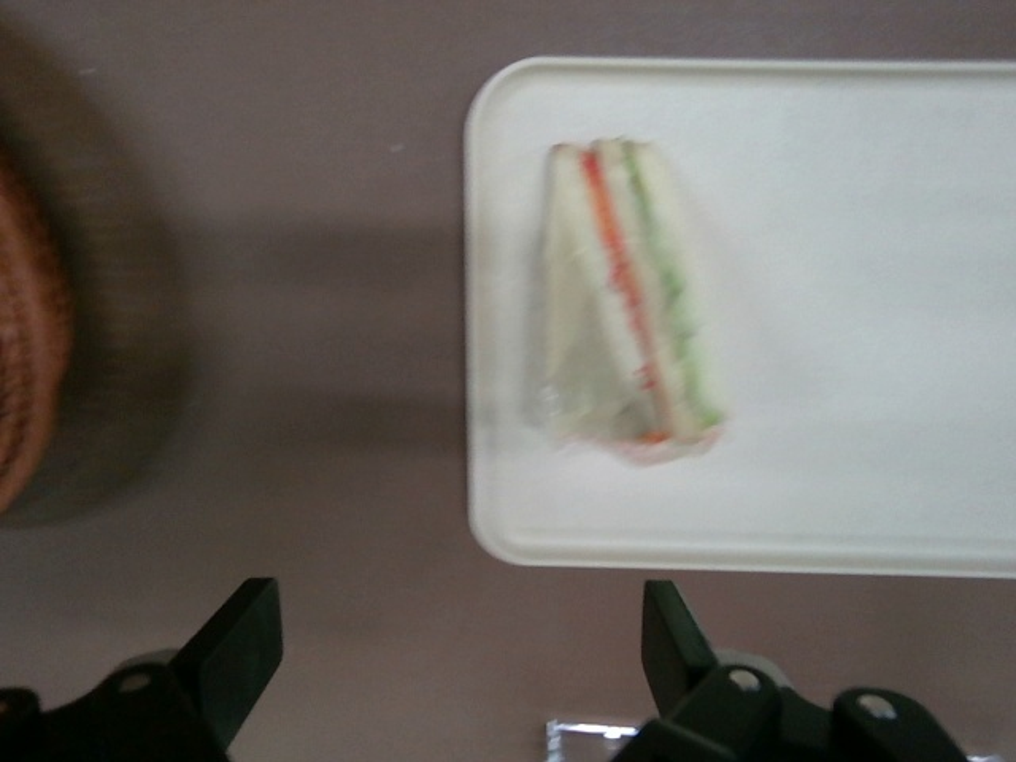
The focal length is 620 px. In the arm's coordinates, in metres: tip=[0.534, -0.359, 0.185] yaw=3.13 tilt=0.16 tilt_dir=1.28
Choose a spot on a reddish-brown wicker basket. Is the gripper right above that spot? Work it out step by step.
Reddish-brown wicker basket: at (24, 350)
Spot straight below the gripper: (502, 380)
Gap right in the image ≈ -0.214 m
Gap up in the image ≈ 0.033 m
Image right, in the arm's axes = (cos(yaw), sin(yaw)) = (cos(3.13), sin(3.13)) = (-1.000, 0.012)
Image up, in the arm's axes = (-sin(yaw), cos(yaw)) = (-0.012, -1.000)
Move = gap right * image right + gap up * image up = -0.214 * (-1.000, 0.012) + 0.033 * (-0.012, -1.000) = (0.214, -0.036) m
Target = tip + move = (0.534, -0.359) + (0.214, -0.036) = (0.748, -0.395) m
Length of the move = sqrt(0.214^2 + (-0.036)^2) = 0.217 m
Lined up (within 0.02 m)? 0.217 >= 0.02, so no
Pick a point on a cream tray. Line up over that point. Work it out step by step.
Cream tray: at (858, 238)
Spot straight below the gripper: (502, 380)
Gap right in the image ≈ 0.177 m
Gap up in the image ≈ 0.074 m
Image right, in the arm's axes = (cos(yaw), sin(yaw)) = (cos(3.13), sin(3.13)) = (-1.000, 0.012)
Image up, in the arm's axes = (-sin(yaw), cos(yaw)) = (-0.012, -1.000)
Move = gap right * image right + gap up * image up = 0.177 * (-1.000, 0.012) + 0.074 * (-0.012, -1.000) = (-0.178, -0.072) m
Target = tip + move = (0.534, -0.359) + (-0.178, -0.072) = (0.356, -0.431) m
Length of the move = sqrt((-0.178)^2 + (-0.072)^2) = 0.192 m
Already lined up (within 0.02 m)? 0.192 >= 0.02, so no
